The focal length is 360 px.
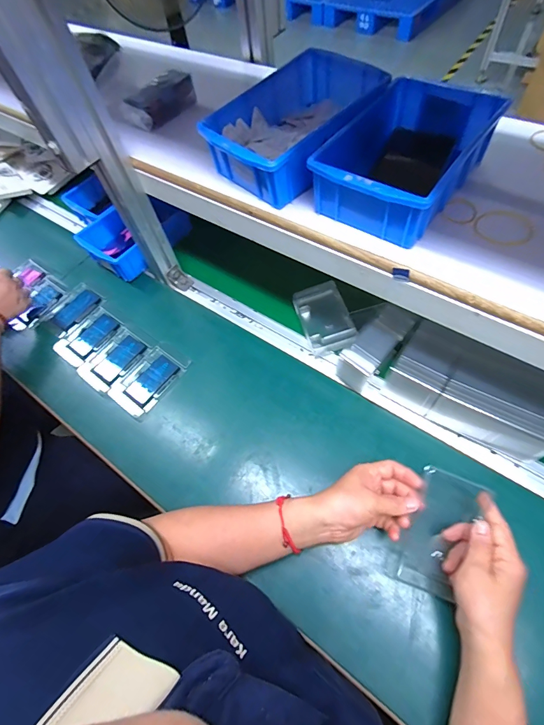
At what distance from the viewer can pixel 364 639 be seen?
406mm

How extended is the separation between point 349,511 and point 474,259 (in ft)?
0.97

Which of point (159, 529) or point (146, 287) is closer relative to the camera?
point (159, 529)

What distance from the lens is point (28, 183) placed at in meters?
0.89

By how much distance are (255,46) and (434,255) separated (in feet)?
1.72

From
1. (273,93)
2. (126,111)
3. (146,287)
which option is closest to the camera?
(273,93)

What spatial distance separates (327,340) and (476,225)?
25.5 centimetres

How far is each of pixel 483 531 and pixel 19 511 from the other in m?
0.74

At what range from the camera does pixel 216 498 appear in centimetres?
49.9

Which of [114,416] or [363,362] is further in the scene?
[114,416]

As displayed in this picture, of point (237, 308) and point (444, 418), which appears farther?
point (237, 308)

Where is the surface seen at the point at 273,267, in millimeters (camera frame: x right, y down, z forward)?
(4, -224, 847)

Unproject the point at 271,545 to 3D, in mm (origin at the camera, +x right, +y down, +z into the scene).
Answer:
(0, 208, 409)

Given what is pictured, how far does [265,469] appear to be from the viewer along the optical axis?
0.51 m

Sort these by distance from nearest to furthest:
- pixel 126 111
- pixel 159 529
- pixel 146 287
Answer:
pixel 159 529
pixel 126 111
pixel 146 287

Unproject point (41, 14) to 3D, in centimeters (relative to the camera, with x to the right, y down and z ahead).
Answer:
(-24.0, -36.3, 37.4)

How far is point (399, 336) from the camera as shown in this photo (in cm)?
49.0

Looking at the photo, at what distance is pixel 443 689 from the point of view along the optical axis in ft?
1.22

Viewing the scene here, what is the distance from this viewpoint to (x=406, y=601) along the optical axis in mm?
416

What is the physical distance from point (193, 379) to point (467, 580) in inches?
17.41

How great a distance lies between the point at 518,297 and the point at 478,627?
0.32 m

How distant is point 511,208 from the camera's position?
38.8cm

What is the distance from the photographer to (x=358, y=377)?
49.3 cm
